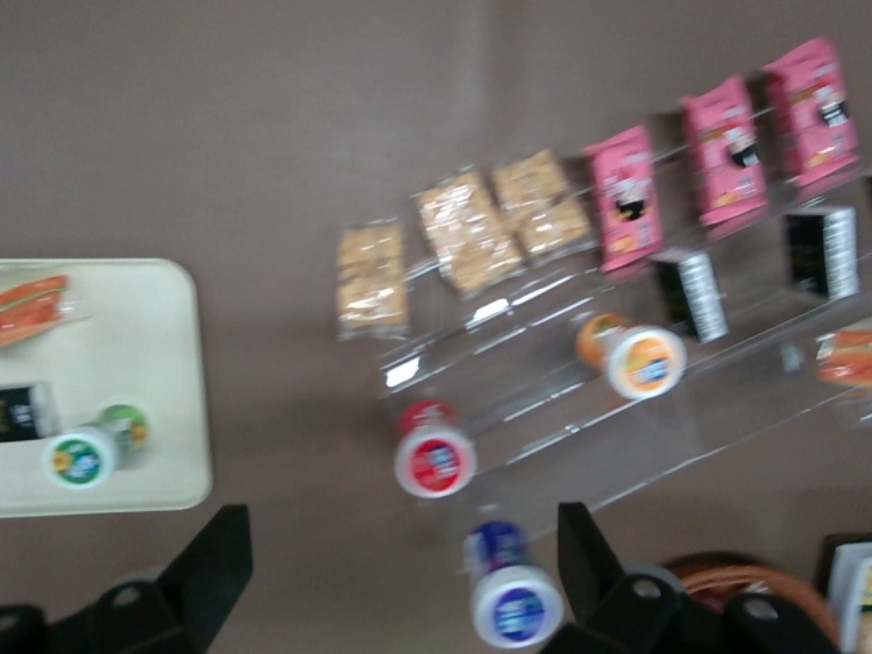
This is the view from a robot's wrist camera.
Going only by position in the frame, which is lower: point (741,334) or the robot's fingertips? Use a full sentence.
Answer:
In the frame, the robot's fingertips appear lower than point (741,334).
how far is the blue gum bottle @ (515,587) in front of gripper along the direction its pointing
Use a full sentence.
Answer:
Along the gripper's pointing direction, the blue gum bottle @ (515,587) lies ahead of the fingertips by 18.7 cm.
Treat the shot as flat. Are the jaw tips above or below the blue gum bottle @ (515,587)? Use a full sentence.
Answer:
The jaw tips appear above the blue gum bottle @ (515,587) in the shot.
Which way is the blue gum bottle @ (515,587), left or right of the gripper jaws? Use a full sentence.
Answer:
Horizontally, the blue gum bottle @ (515,587) is offset from the gripper to the right.
